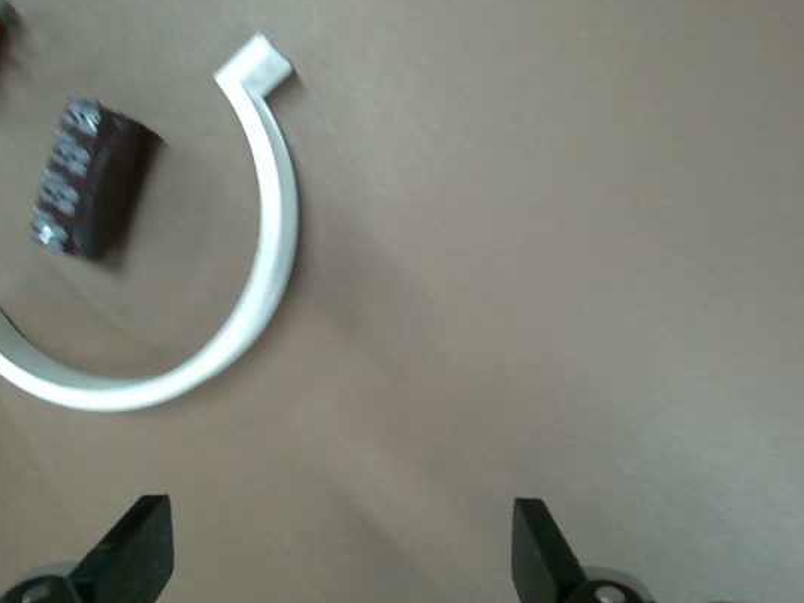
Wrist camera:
Prompt: If I push the white curved clip from its right side, will it move toward the centre or away from the centre of the photo?
Response: away from the centre

Prompt: Which side edge of the image is the dark block at (87, 178) not close to, left or right?
Response: right

Prompt: Taking max over x of the image's centre point and the white curved clip, which would be picked, the object or the centre?
Response: the centre

Prompt: Suppose the photo fades out column by column, beginning on the left. Is the dark block at (87, 178) gone before the middle of the picture?
Response: yes

